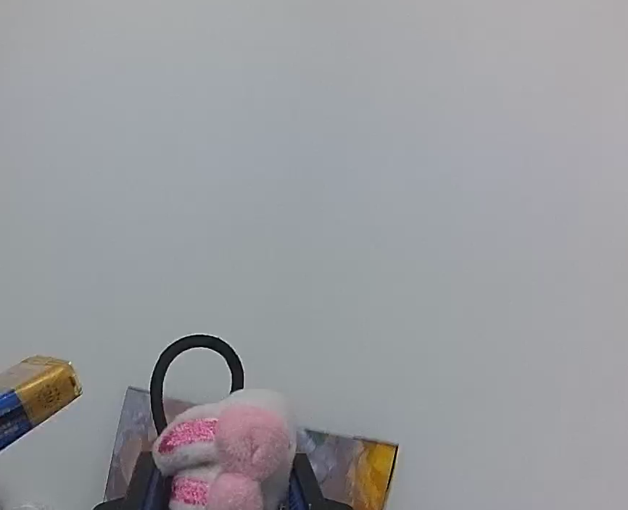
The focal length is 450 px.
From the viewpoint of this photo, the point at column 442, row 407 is 40.0 cm away.
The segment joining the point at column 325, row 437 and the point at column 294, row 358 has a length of 8.5 cm.
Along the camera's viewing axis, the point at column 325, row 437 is 39.3 cm out.
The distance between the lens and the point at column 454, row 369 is 40.5 cm.
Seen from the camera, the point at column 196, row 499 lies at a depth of 9.2 cm.
